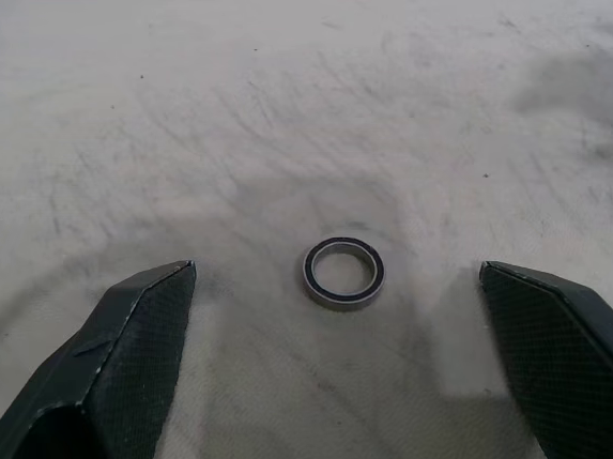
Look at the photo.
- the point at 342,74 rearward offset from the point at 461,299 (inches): 2.5
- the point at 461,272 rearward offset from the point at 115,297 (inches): 1.2
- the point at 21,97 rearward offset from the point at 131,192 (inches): 1.0
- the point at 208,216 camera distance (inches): 4.6
